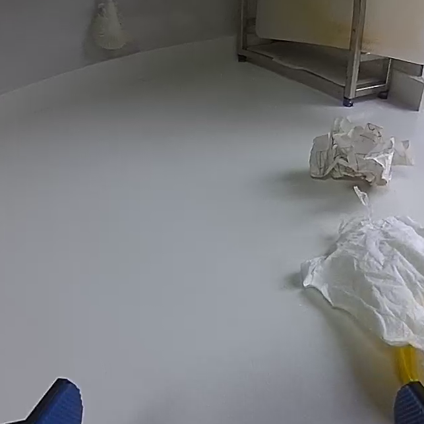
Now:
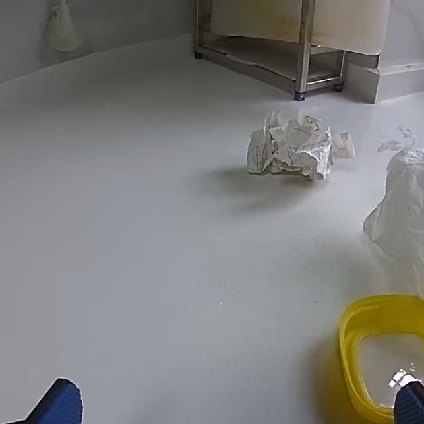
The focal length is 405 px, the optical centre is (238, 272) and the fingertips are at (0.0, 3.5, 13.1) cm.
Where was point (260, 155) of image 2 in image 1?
[323, 160]
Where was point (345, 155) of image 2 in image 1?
[404, 163]
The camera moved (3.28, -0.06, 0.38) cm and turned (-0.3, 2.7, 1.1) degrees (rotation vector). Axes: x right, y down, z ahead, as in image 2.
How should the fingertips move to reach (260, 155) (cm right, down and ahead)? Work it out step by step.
Match in image 1: (323, 160)
Lens distortion: too large to triangulate
Estimated depth ≈ 30.2 cm
Right of the camera ≈ 1.6 cm
Down from the camera ≈ -9.0 cm
From the fingertips = (right, down, depth) − fingertips = (1.6, -9.0, 30.2) − (0.0, 3.5, 13.1) = (1.6, -12.5, 17.1) cm
Between the fingers? no
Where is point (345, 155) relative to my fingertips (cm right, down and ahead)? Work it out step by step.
Match in image 1: (404, 163)
Lens distortion: too large to triangulate
Estimated depth ≈ 30.0 cm
Right of the camera ≈ 8.4 cm
Down from the camera ≈ -9.1 cm
From the fingertips = (right, down, depth) − fingertips = (8.4, -9.1, 30.0) − (0.0, 3.5, 13.1) = (8.4, -12.6, 16.9) cm
Between the fingers? no
